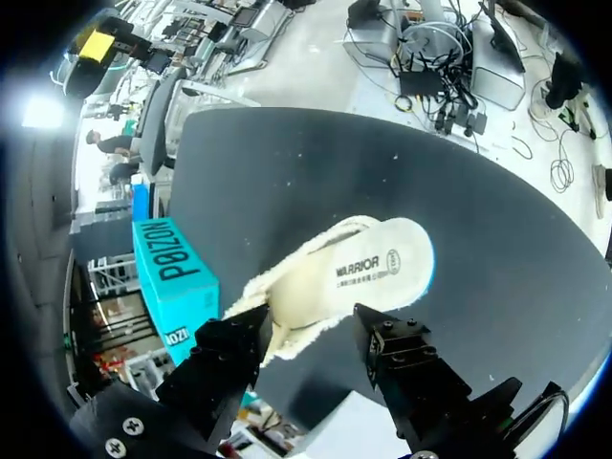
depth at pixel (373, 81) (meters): 0.737
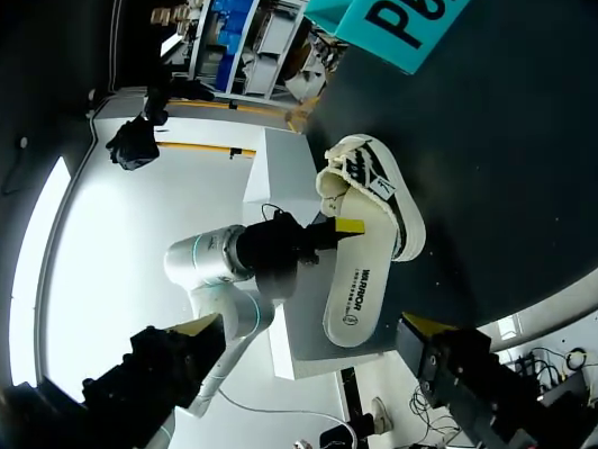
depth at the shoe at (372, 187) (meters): 0.311
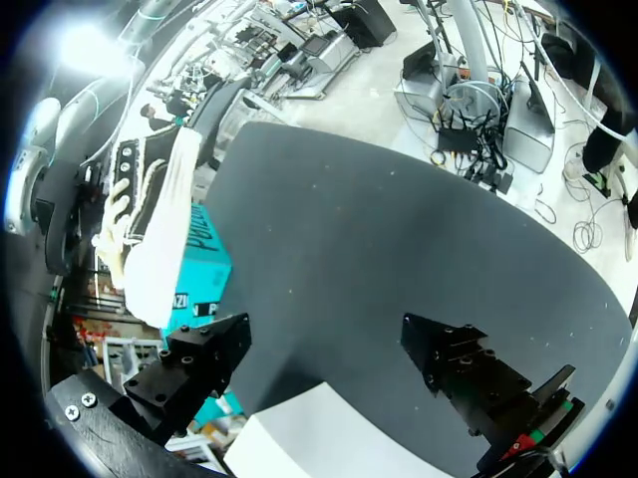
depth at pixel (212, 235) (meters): 0.558
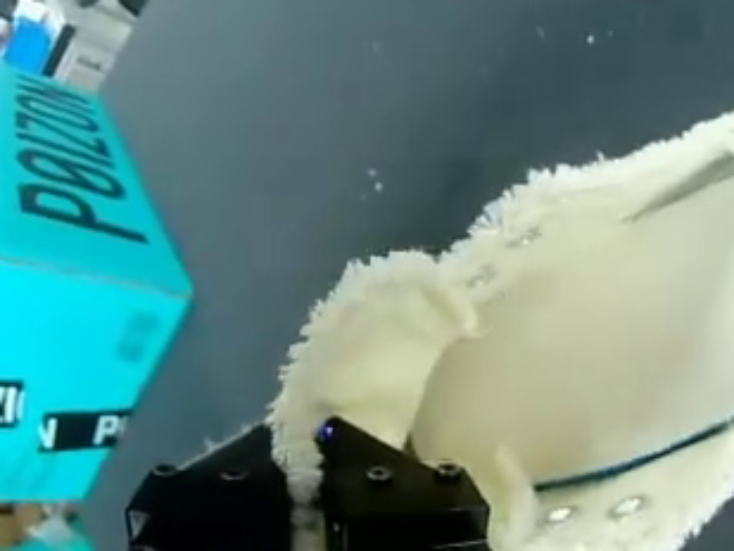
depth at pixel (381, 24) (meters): 0.279
